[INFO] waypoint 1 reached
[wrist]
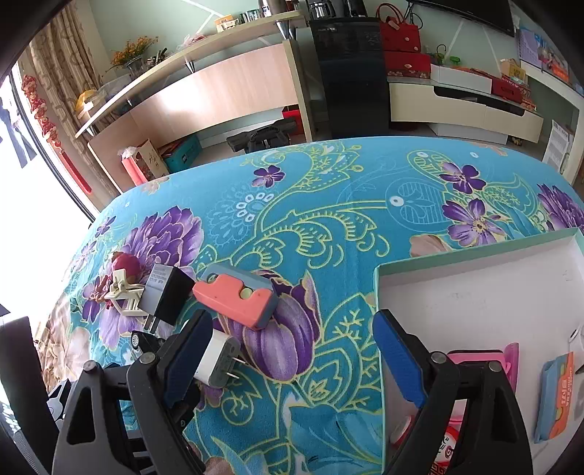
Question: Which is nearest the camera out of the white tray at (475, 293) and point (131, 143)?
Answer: the white tray at (475, 293)

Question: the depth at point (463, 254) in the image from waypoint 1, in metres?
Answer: roughly 0.129 m

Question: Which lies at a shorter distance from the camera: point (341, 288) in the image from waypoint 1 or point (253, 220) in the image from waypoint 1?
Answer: point (341, 288) in the image from waypoint 1

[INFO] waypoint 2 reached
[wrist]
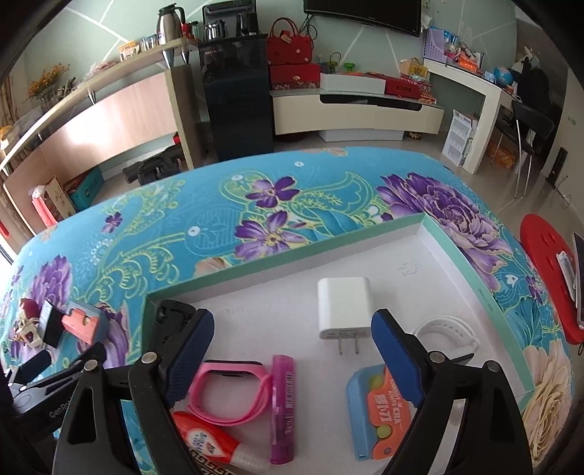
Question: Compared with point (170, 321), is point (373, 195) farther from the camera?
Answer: yes

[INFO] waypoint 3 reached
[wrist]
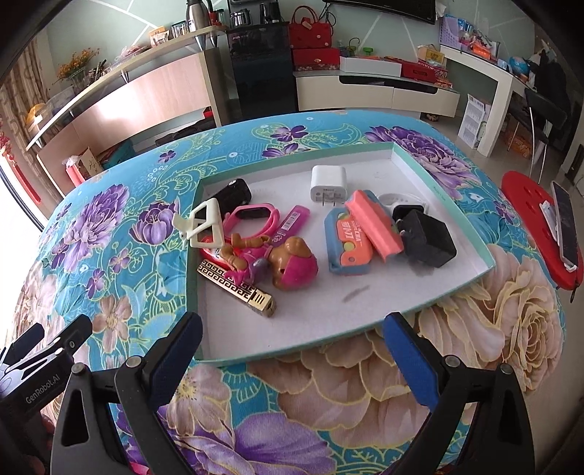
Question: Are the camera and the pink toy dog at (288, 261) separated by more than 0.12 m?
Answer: yes

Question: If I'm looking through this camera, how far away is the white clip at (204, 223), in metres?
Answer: roughly 0.192 m

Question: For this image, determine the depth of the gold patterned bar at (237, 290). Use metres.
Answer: roughly 0.183 m

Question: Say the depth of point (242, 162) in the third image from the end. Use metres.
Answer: roughly 0.312 m

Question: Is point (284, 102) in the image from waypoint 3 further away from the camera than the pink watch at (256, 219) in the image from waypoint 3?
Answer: yes

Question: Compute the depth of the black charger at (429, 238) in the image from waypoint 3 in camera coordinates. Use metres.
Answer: roughly 0.163 m

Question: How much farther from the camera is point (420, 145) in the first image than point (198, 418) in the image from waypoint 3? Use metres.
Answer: 0.112 m

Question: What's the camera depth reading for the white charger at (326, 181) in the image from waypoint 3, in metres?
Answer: roughly 0.240 m

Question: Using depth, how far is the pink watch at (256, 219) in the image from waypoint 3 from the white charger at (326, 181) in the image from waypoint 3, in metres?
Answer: roughly 0.091 m

